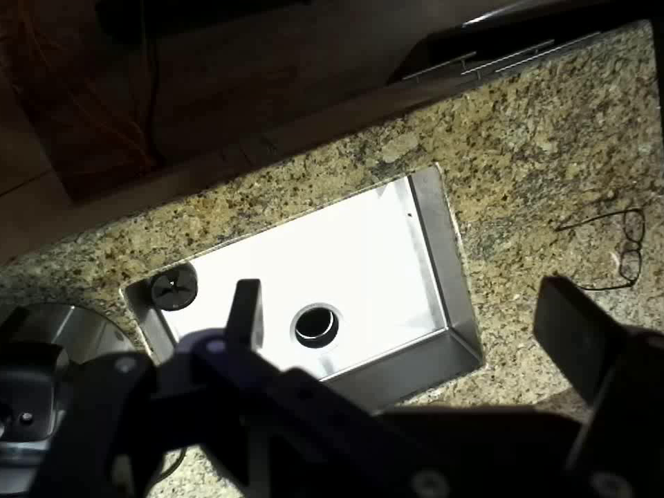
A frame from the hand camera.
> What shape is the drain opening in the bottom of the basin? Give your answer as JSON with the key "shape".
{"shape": "round"}
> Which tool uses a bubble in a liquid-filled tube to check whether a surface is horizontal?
A spirit level
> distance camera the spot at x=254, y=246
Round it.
93 cm
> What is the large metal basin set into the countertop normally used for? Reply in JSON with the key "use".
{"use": "washing dishes and other items"}
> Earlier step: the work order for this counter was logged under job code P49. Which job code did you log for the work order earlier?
Job code P49
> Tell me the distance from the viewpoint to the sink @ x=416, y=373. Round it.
97 cm
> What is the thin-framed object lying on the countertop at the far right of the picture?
It is a pair of eyeglasses.
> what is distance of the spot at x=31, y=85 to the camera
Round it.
130 cm
